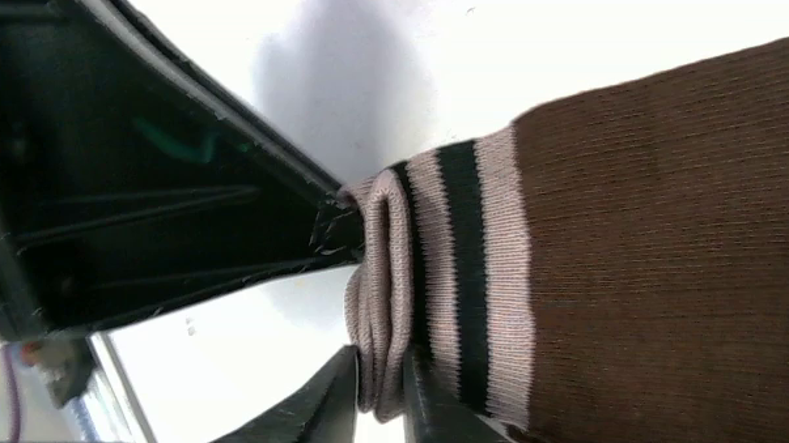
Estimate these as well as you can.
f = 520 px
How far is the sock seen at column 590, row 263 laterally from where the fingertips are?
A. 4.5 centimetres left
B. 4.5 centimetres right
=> B. 4.5 centimetres right
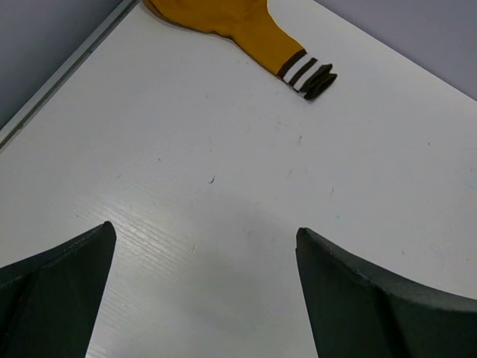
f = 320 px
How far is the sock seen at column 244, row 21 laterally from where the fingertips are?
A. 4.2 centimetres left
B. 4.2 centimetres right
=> B. 4.2 centimetres right
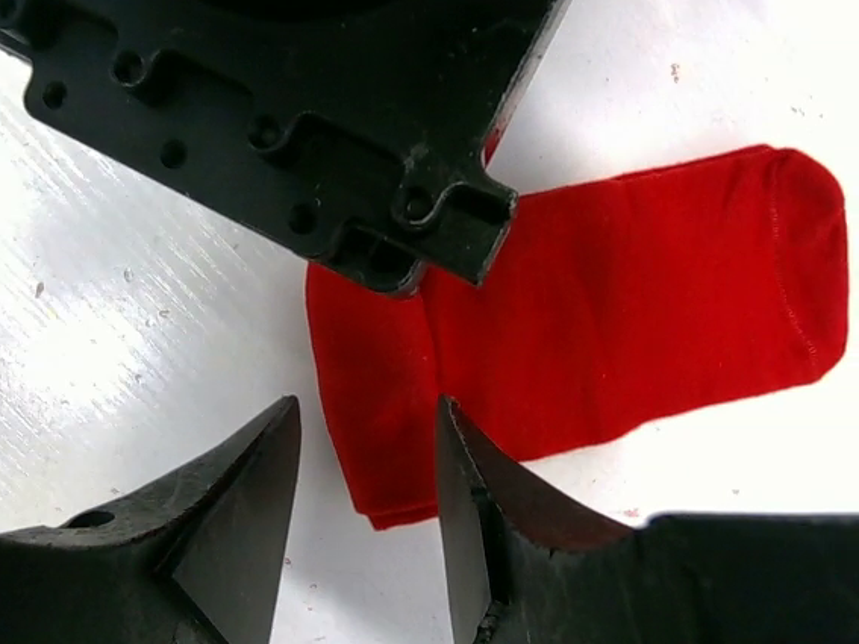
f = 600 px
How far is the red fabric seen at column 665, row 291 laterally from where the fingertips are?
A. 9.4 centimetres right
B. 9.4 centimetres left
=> A. 9.4 centimetres right
